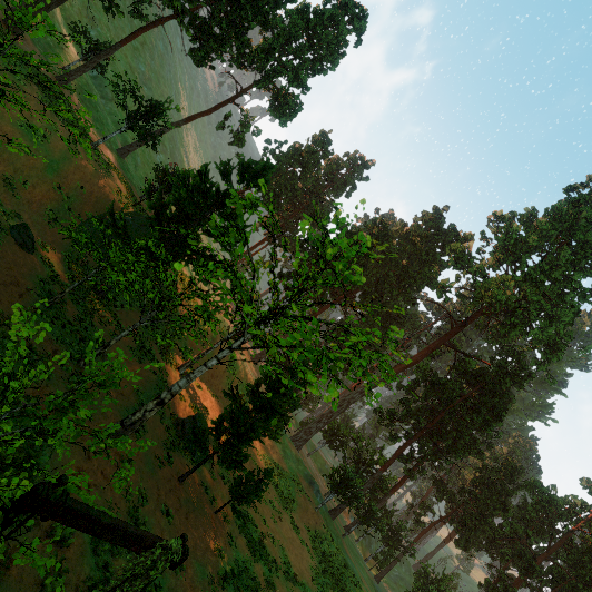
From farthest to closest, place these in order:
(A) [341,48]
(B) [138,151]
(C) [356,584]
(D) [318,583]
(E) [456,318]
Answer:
(E) [456,318]
(B) [138,151]
(A) [341,48]
(C) [356,584]
(D) [318,583]

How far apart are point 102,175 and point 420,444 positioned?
4441 cm

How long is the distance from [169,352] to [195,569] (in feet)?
52.6

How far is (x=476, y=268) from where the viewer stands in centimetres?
4324

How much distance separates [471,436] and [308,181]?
40960 millimetres

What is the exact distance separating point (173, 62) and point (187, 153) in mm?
20749

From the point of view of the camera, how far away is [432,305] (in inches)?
2738

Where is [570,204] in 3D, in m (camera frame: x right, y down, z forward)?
(35.50, -11.92, 46.00)

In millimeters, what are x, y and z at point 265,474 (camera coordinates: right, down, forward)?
(-1630, 9536, 19172)

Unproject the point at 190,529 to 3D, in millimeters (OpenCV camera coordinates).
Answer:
(-4761, 10552, 16270)

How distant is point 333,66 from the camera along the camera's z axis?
1443 inches

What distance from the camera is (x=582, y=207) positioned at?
4483cm

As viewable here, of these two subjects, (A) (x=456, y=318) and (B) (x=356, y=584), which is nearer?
(B) (x=356, y=584)

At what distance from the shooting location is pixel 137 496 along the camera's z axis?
555 inches

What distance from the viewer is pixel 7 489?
5493 mm

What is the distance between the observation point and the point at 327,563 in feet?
99.0

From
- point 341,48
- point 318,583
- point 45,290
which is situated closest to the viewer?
point 45,290

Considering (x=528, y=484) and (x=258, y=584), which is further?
(x=528, y=484)

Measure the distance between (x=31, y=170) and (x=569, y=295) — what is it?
51587 millimetres

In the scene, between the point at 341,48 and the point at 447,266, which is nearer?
the point at 341,48

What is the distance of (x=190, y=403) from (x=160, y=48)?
69.4 metres

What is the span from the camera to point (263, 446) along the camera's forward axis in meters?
35.4

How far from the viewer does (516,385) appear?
43.2 metres
